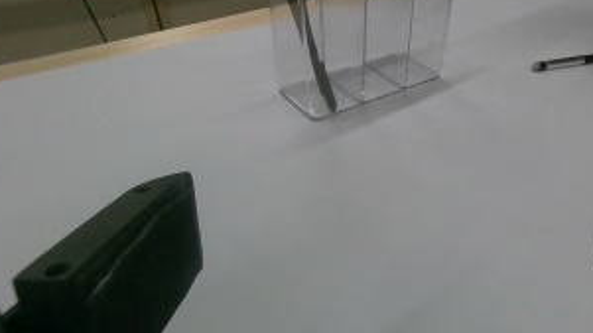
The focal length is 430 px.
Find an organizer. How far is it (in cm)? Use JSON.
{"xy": [361, 12], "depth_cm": 27.7}
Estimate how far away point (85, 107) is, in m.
0.319
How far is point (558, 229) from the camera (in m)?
0.230
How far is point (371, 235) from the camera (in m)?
0.224
